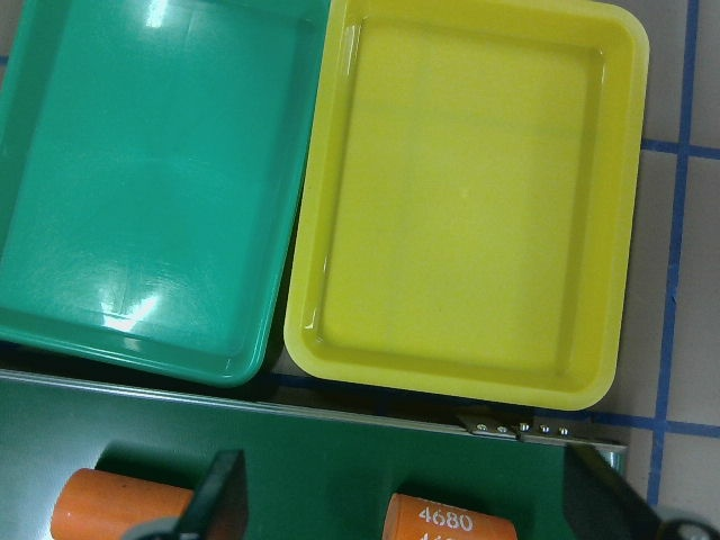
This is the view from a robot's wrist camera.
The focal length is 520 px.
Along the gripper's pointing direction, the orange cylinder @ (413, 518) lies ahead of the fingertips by 17.1cm.
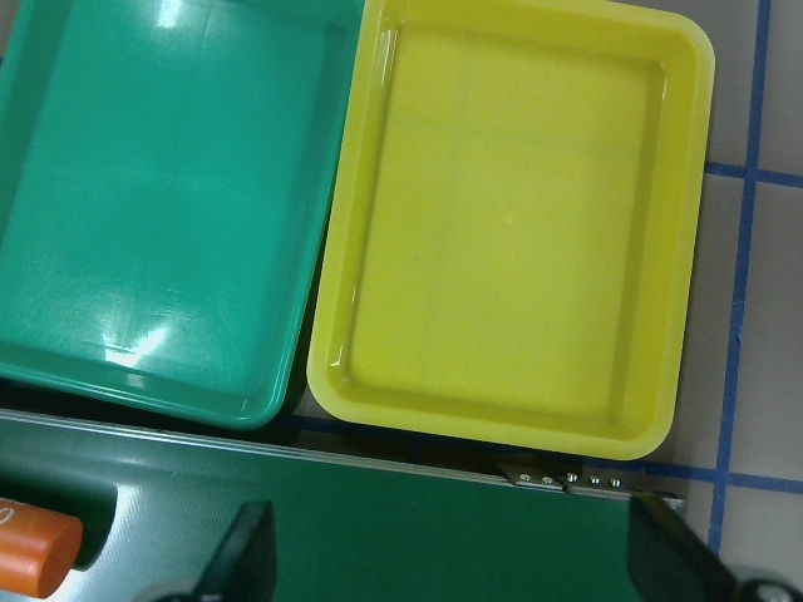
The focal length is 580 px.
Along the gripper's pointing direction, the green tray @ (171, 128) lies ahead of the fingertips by 30.0cm.
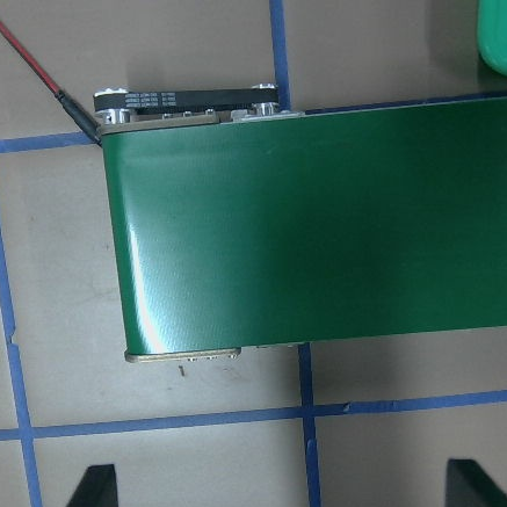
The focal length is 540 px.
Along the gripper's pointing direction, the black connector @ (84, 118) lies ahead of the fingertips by 27.0cm.
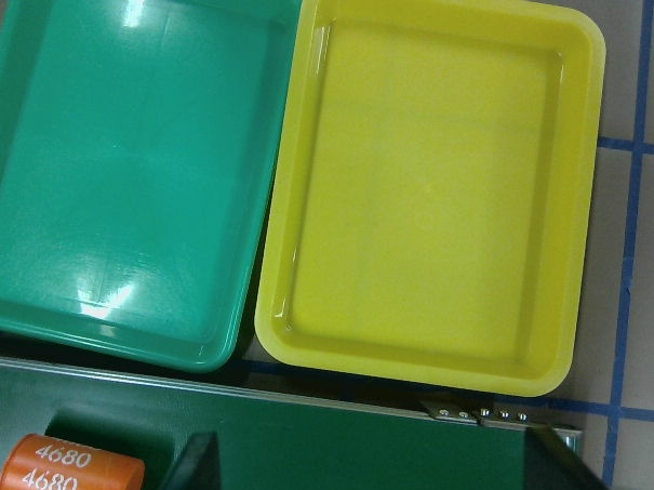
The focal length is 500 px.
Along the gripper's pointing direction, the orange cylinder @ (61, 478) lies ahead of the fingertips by 16.8cm.
